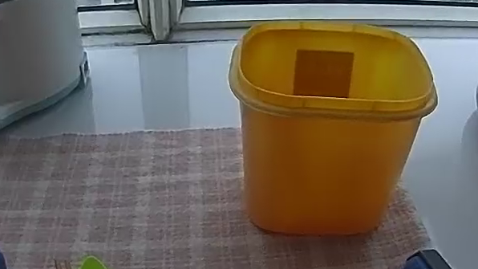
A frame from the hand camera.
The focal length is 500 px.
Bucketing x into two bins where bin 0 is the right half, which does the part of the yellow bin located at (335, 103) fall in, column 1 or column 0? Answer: Column 0.
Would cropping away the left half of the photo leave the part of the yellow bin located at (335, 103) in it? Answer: Yes.
